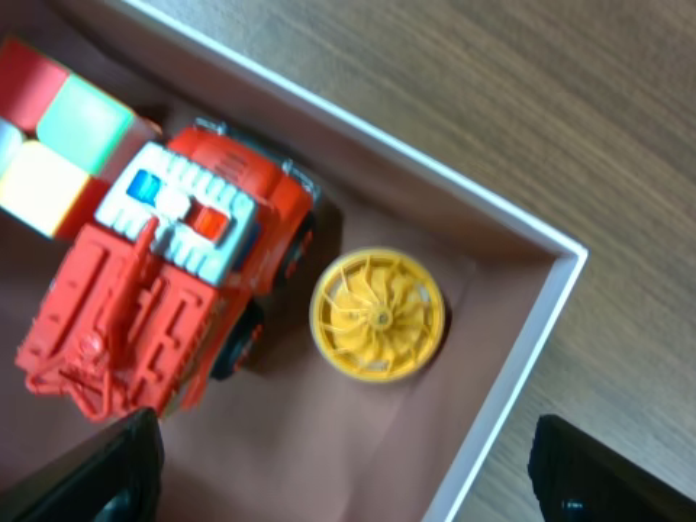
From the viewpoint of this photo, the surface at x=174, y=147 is 5.7 inches away.
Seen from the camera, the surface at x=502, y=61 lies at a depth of 8.1 inches.
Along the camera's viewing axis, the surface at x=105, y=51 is 7.5 inches out.
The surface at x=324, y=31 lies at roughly 8.0 inches from the camera.
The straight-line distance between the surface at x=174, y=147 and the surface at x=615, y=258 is 7.3 inches.
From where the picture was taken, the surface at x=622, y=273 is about 8.0 inches away.
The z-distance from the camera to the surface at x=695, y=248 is 8.1 inches.
